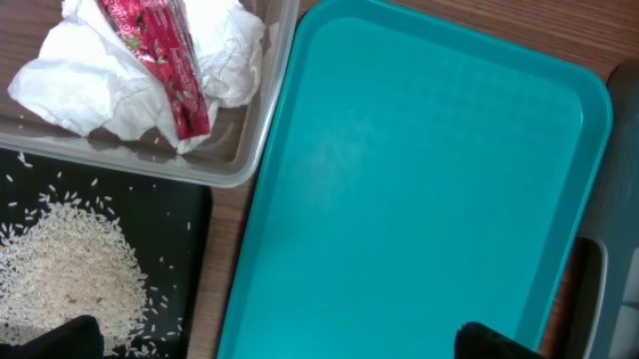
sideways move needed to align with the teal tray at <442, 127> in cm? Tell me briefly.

Probably 14.6 cm right.

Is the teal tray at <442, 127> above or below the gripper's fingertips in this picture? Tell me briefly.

In the picture, the teal tray at <442, 127> is above the gripper's fingertips.

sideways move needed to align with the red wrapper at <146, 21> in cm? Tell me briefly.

Probably 9.2 cm left.

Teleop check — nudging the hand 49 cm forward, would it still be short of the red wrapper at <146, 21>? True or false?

false

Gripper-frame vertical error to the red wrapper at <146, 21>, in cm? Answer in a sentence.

It's 7.6 cm up in the gripper's frame.

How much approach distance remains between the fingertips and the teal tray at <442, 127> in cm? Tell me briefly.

Around 25.9 cm forward.

